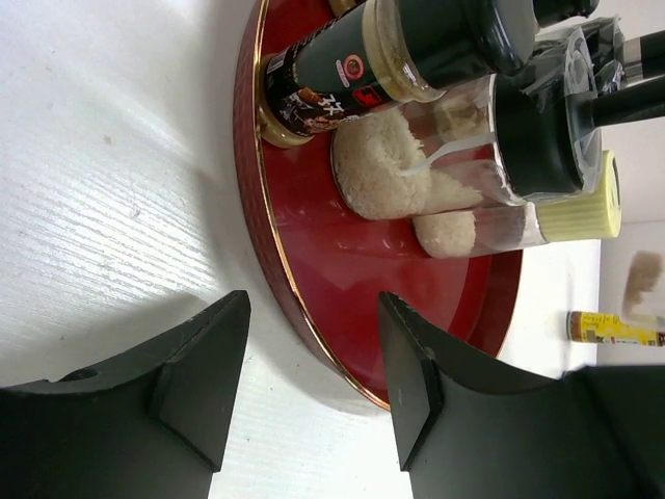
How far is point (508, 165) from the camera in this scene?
157 millimetres

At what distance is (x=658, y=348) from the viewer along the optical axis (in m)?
0.714

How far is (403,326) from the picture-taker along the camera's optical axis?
0.346 feet

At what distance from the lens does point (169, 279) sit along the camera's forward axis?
148 mm

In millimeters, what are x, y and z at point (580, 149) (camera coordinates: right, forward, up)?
(92, 145, 38)

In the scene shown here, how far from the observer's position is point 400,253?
25.5cm

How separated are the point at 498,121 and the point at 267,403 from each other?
15.0 cm

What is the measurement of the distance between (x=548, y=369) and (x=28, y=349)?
0.537 meters

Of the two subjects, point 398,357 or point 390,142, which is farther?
point 390,142

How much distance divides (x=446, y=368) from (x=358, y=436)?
0.167m

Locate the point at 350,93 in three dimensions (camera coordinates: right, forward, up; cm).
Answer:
(0.9, 13.9, 5.6)

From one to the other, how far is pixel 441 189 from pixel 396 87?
67 millimetres

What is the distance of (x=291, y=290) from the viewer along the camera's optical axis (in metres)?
0.160

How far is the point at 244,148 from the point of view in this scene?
15.8 centimetres

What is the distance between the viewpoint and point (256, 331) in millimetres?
176

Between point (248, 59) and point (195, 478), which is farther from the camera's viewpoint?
point (248, 59)

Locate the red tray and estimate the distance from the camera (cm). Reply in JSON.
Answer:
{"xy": [343, 265], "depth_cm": 21.6}

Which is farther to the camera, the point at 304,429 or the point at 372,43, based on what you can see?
the point at 304,429
